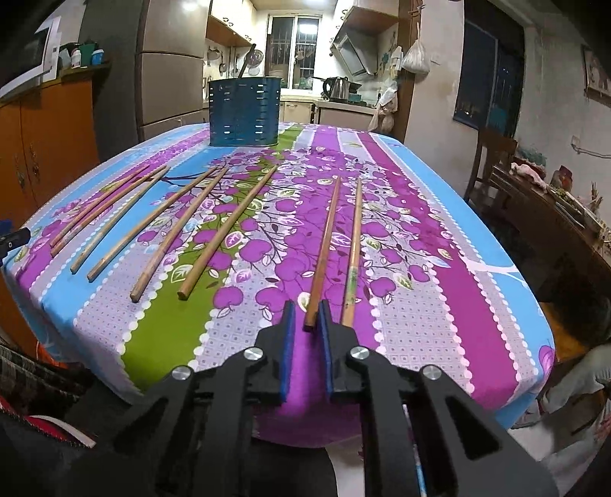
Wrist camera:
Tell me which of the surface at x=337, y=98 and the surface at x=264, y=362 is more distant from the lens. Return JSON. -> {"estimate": "surface at x=337, y=98"}
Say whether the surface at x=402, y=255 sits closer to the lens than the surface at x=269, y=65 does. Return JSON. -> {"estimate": true}
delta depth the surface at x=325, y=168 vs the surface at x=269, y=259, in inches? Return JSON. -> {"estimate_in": 6.5}
